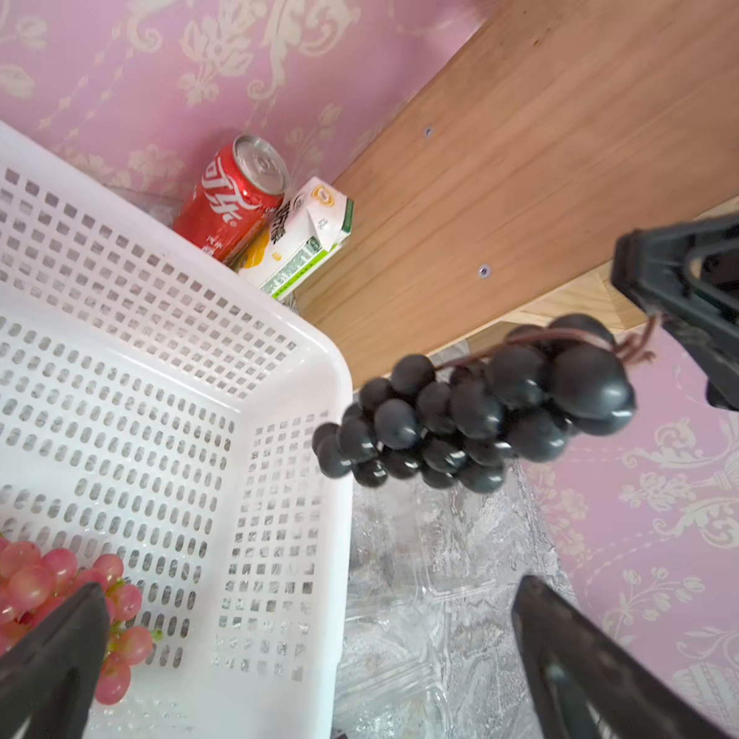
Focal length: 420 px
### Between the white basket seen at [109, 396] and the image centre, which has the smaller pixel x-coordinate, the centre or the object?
The object.

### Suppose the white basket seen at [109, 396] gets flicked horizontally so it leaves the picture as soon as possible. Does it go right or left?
Left.

